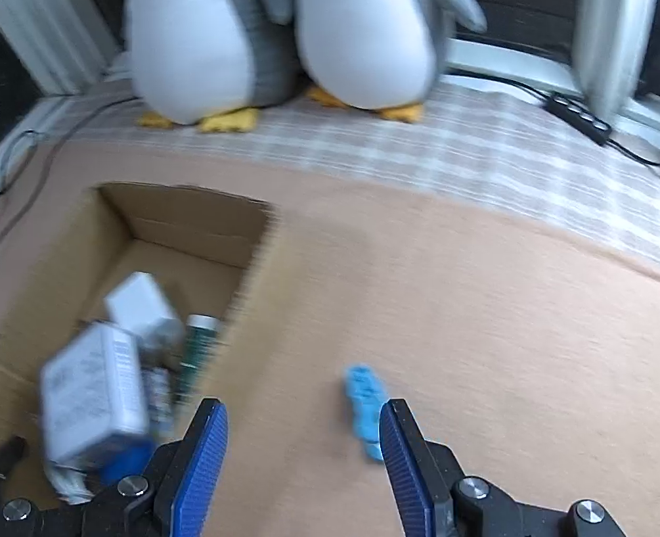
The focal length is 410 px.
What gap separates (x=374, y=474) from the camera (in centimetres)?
18.3

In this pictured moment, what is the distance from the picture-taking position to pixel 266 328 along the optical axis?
20.9cm

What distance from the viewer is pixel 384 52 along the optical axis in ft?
0.894

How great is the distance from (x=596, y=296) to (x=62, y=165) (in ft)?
1.817

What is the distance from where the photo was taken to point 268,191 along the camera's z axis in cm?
30.4

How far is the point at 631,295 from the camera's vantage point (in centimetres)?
20.6

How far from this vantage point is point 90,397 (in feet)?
0.566

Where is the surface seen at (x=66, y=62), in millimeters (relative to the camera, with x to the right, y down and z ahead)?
(-412, -345, 490)

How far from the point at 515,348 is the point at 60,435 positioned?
0.256 metres

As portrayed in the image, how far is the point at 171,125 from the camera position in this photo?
1.280ft

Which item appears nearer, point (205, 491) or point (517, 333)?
point (205, 491)

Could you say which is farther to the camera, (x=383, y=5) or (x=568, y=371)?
(x=383, y=5)

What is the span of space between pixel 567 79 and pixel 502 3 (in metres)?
0.094

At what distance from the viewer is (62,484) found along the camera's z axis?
171 mm

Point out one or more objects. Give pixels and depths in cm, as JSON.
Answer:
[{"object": "blue clip", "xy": [364, 407], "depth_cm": 18.3}]

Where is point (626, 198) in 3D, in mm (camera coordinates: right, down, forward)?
(228, -58, 247)

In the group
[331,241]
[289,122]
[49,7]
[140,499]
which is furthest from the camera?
[49,7]

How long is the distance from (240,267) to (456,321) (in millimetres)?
139
